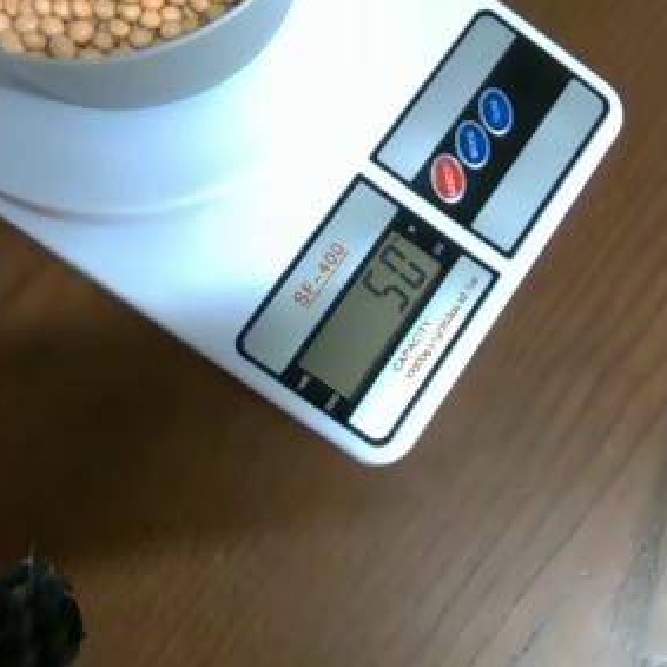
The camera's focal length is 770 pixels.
A grasp on the display requires a jaw opening of about 19mm.
The distance from the scale at column 314, row 210 to the display at column 387, row 293 is 34mm.
The z-distance from the camera to the scale is 236mm.
